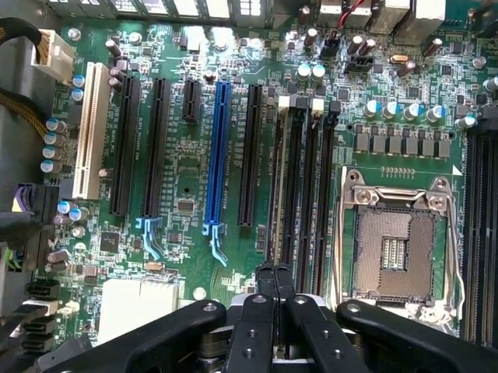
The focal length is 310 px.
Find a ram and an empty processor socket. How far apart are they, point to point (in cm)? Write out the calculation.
Ram: at (278, 186), depth ~ 19.6 cm
Empty processor socket: at (393, 249), depth ~ 19.2 cm
Gap across the image ~ 8.3 cm
Depth gap = 19.6 - 19.2 = 0.4 cm
Straight-line distance = sqrt(gap across the image**2 + depth gap**2) = sqrt(8.3**2 + 0.4**2) = 8.3 cm
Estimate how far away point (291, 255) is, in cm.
19.3
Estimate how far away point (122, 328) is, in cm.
18.6
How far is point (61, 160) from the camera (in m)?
0.200
